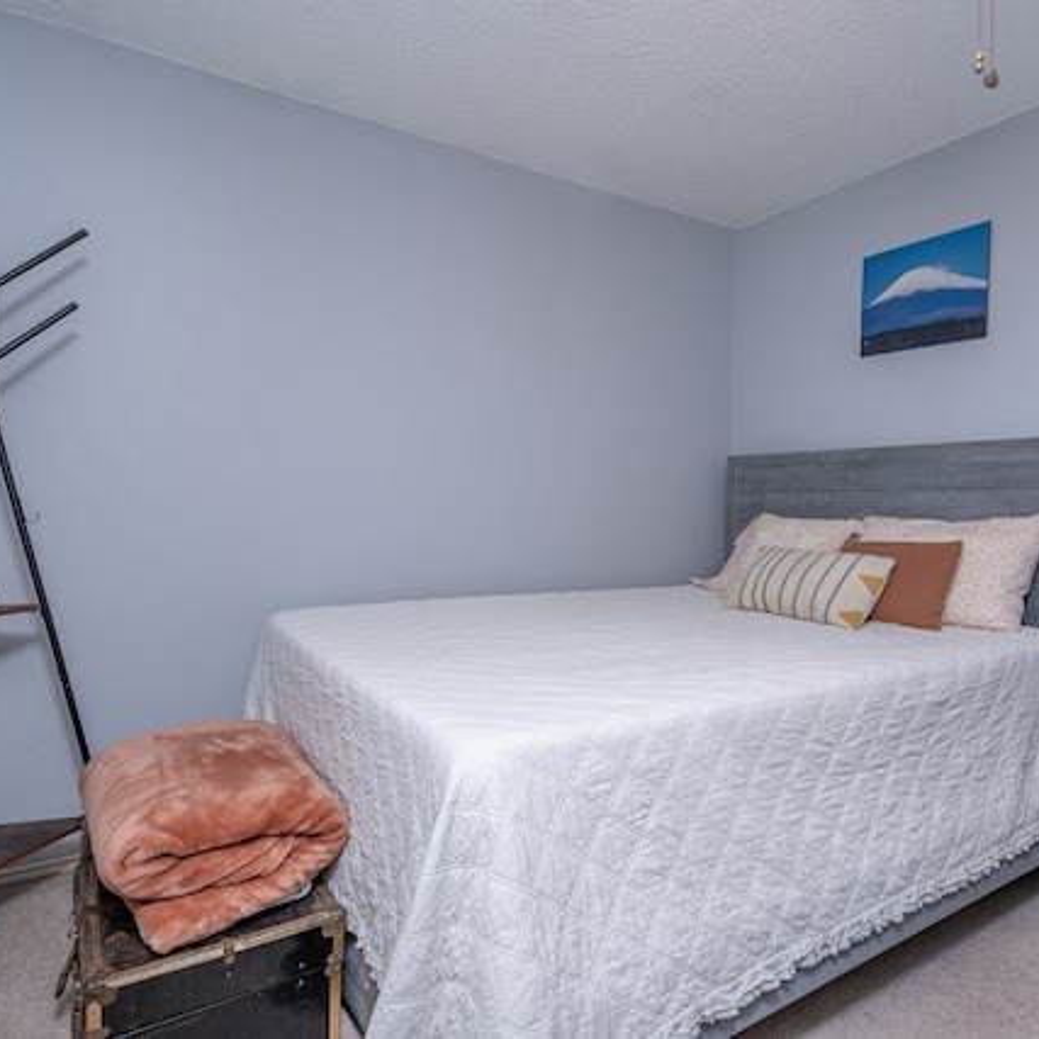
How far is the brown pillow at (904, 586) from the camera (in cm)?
236.1
